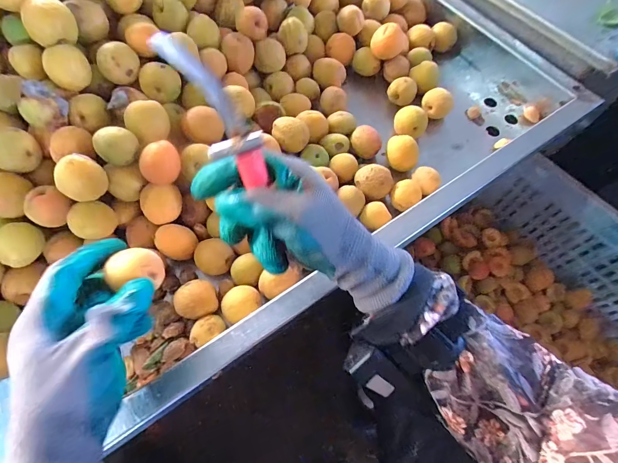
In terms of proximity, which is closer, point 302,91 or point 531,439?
point 531,439

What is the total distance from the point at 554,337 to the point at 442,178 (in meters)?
0.458

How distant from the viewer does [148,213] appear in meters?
0.382

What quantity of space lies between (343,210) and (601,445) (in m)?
0.217

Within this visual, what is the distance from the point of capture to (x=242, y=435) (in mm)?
654

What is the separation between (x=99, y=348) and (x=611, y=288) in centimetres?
80.1

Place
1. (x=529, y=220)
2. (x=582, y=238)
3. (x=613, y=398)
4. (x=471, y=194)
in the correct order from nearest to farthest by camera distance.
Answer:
(x=613, y=398) → (x=471, y=194) → (x=582, y=238) → (x=529, y=220)

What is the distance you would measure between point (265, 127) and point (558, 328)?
0.648 m

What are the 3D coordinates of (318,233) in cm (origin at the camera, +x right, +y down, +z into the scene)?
(0.6, 0.1, 23.6)

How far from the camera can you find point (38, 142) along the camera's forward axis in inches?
14.48

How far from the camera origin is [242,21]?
44.5 centimetres

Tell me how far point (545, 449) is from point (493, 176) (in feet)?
0.877

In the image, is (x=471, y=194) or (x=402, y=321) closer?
(x=402, y=321)

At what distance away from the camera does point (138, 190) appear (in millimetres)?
376

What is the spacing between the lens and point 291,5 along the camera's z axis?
50.2cm

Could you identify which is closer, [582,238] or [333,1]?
[333,1]

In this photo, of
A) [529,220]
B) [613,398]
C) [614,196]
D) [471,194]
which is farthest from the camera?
[614,196]

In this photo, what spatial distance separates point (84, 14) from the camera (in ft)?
1.259

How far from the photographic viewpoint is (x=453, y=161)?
0.455m

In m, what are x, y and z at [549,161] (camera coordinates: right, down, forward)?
(0.402, -0.117, 0.581)

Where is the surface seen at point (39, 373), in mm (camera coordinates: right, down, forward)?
(-155, 81, 200)

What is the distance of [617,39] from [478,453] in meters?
0.602

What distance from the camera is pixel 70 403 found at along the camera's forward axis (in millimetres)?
200
